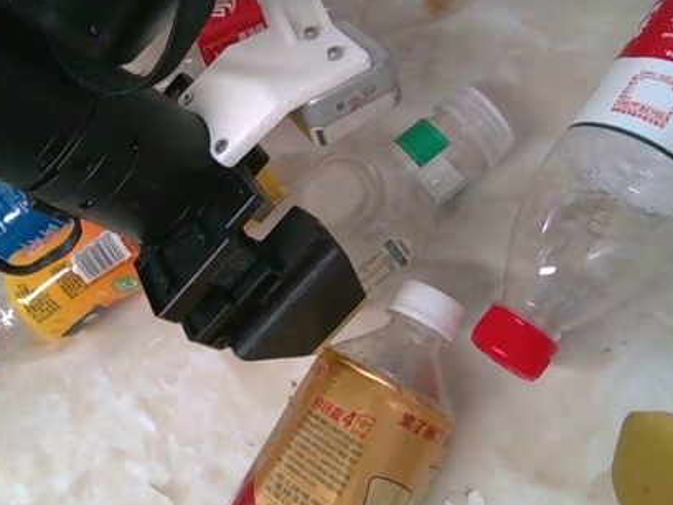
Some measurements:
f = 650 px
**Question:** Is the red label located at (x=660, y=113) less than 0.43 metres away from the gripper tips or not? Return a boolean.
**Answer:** True

